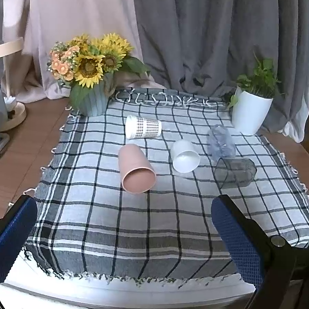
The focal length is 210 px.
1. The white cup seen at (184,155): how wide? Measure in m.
approximately 0.063 metres
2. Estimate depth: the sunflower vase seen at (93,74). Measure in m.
approximately 0.563 metres
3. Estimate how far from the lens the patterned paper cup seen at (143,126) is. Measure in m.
approximately 0.590 metres
